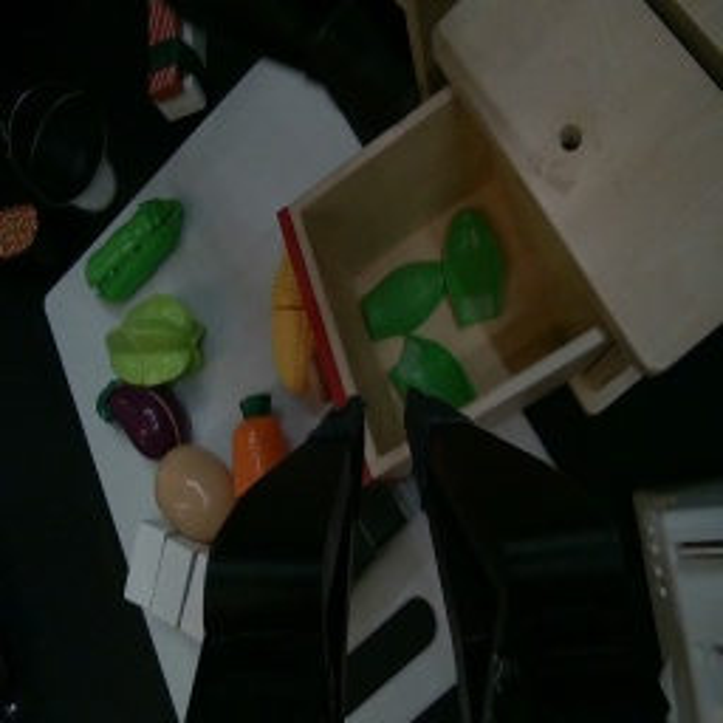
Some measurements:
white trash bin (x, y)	can't see any white trash bin
